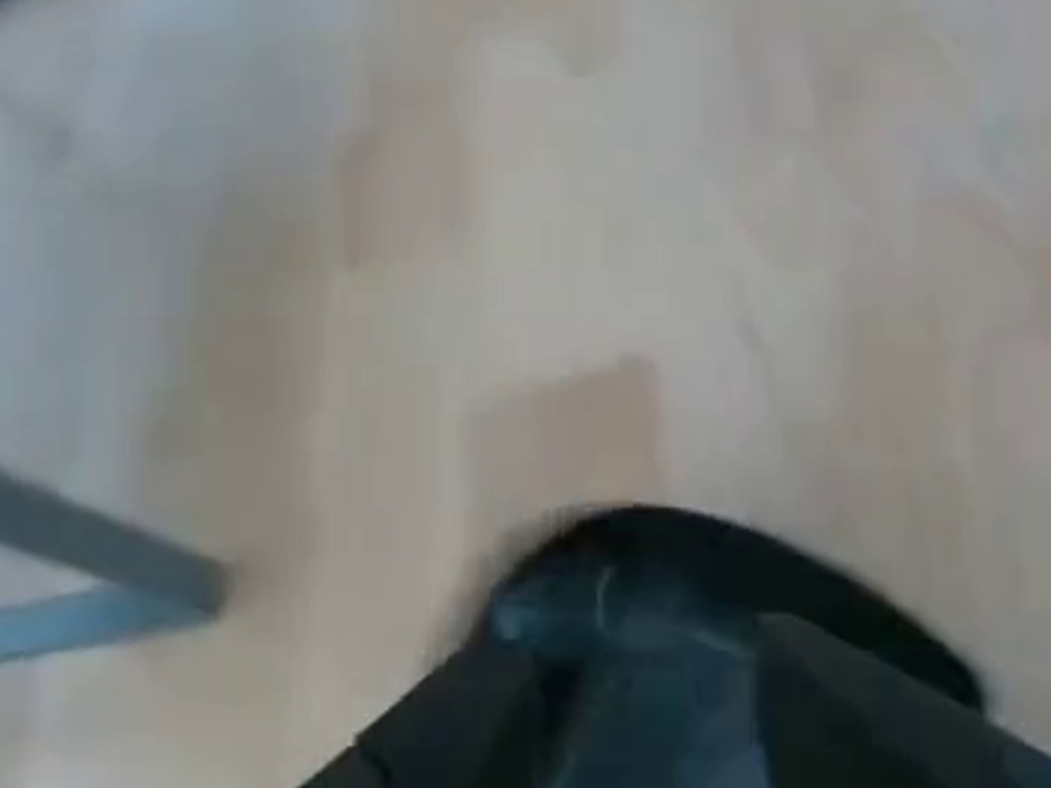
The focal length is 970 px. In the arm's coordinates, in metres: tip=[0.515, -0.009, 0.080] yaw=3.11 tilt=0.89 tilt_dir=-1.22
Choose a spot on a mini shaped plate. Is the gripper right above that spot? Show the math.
Mini shaped plate: at (685, 717)
Going straight down, the gripper lands at: (782, 755)
Error right in the image ~ -0.011 m
Error up in the image ~ 0.005 m
Image right, in the arm's axes = (cos(yaw), sin(yaw)) = (cos(3.11), sin(3.11)) = (-1.000, 0.032)
Image up, in the arm's axes = (-sin(yaw), cos(yaw)) = (-0.032, -1.000)
Move = error right * image right + error up * image up = -0.011 * (-1.000, 0.032) + 0.005 * (-0.032, -1.000) = (0.011, -0.005) m
New position = tip + move = (0.515, -0.009) + (0.011, -0.005) = (0.526, -0.014) m
Length of the move = sqrt(0.011**2 + (-0.005)**2) = 0.012 m
Lined up (within 0.02 m)? 0.012 < 0.02, so yes
